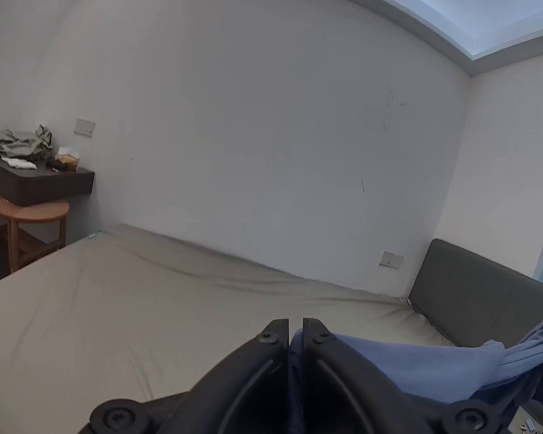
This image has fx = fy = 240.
Question: Compute the depth of the surface at <476, 260> in camera coordinates. Use cm. Answer in JSON.
Answer: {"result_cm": 99.2}

Question: Compute the depth of the surface at <266, 342> in camera coordinates. Use cm. Answer in JSON.
Answer: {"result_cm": 8.7}

Question: Compute the depth of the surface at <345, 331> in camera coordinates. Use cm. Answer in JSON.
Answer: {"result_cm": 94.8}

Question: Compute the depth of the surface at <490, 89> in camera coordinates. Use cm. Answer in JSON.
Answer: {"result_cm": 107.5}

Question: Compute the depth of the surface at <476, 141> in camera coordinates. Use cm. Answer in JSON.
Answer: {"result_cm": 120.9}

Question: Compute the depth of the surface at <164, 66> in camera coordinates. Use cm. Answer in JSON.
Answer: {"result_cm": 117.9}

Question: camera to the surface at <495, 309> distance pls
Use cm. Answer in JSON.
Answer: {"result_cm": 77.5}

